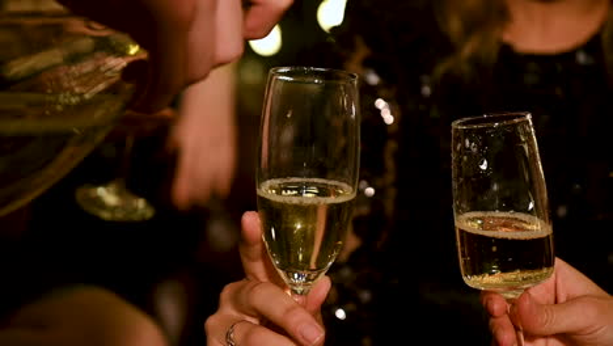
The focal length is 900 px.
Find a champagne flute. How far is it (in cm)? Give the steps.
Location: (308, 169)
Endpoints: (300, 295), (313, 67)
Span in pixels = sqrt((313 - 300)**2 + (295 - 67)**2) = 228 px
Actual span ~ 13.4 cm
Distance from the camera = focal length * actual span / span in pixels = 900 * 13.4 / 228 = 52.9 cm
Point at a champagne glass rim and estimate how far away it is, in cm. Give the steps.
Location: (311, 74)
Endpoints: (270, 72), (356, 76)
Span in pixels = sqrt((356 - 270)**2 + (76 - 72)**2) = 86 px
Actual span ~ 5.1 cm
Distance from the camera = focal length * actual span / span in pixels = 900 * 5.1 / 86 = 53.4 cm
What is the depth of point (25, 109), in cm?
31.5
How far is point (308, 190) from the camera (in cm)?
52.7
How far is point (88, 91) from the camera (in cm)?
33.0
